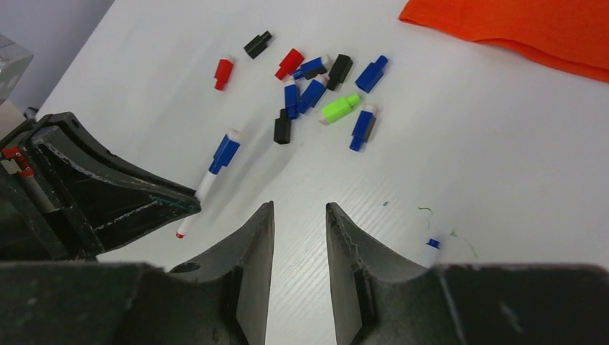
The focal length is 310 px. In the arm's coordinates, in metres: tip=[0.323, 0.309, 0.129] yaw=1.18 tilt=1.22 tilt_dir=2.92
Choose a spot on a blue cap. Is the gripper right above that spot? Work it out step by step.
Blue cap: at (229, 144)
Going straight down, the gripper lands at: (361, 232)
Error right in the image: about -0.089 m
Error up in the image: about 0.069 m
Image right, in the arm's axes = (cos(yaw), sin(yaw)) = (cos(1.18), sin(1.18)) = (0.381, 0.925)
Image up, in the arm's axes = (-sin(yaw), cos(yaw)) = (-0.925, 0.381)
Move = error right * image right + error up * image up = -0.089 * (0.381, 0.925) + 0.069 * (-0.925, 0.381) = (-0.098, -0.056) m
Target = tip + move = (0.323, 0.309) + (-0.098, -0.056) = (0.225, 0.253) m
Distance to move = sqrt((-0.098)^2 + (-0.056)^2) = 0.113 m
Lined up (within 0.02 m)? 0.113 >= 0.02, so no
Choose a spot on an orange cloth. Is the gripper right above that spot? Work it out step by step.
Orange cloth: at (554, 30)
Going straight down, the gripper lands at: (361, 232)
Error right in the image: about 0.148 m
Error up in the image: about 0.129 m
Image right, in the arm's axes = (cos(yaw), sin(yaw)) = (cos(1.18), sin(1.18)) = (0.381, 0.925)
Image up, in the arm's axes = (-sin(yaw), cos(yaw)) = (-0.925, 0.381)
Move = error right * image right + error up * image up = 0.148 * (0.381, 0.925) + 0.129 * (-0.925, 0.381) = (-0.063, 0.186) m
Target = tip + move = (0.323, 0.309) + (-0.063, 0.186) = (0.260, 0.495) m
Distance to move = sqrt((-0.063)^2 + 0.186^2) = 0.196 m
Lined up (within 0.02 m)? 0.196 >= 0.02, so no
